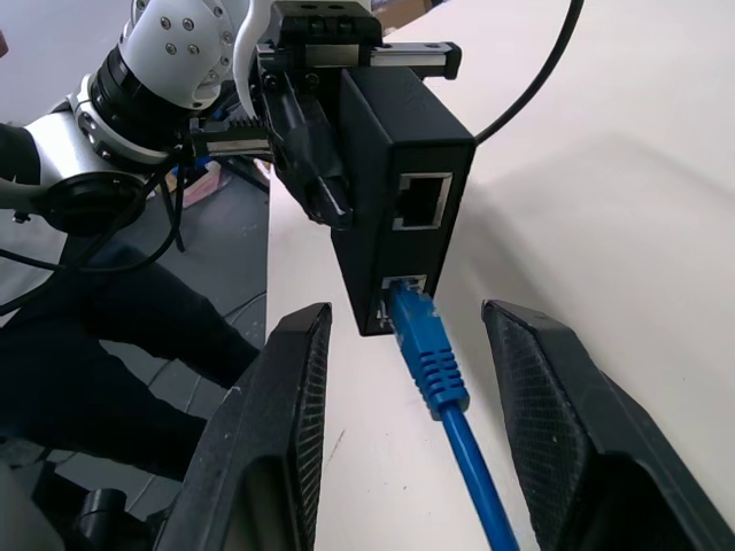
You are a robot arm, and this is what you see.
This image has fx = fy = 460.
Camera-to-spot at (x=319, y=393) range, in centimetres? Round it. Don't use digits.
eight centimetres

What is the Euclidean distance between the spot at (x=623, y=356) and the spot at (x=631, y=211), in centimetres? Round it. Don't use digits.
nine centimetres

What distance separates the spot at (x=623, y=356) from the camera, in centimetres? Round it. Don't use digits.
nineteen centimetres

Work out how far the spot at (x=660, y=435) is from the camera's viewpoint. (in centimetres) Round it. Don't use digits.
six centimetres

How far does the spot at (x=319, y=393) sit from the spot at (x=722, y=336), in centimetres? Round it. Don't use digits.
eighteen centimetres

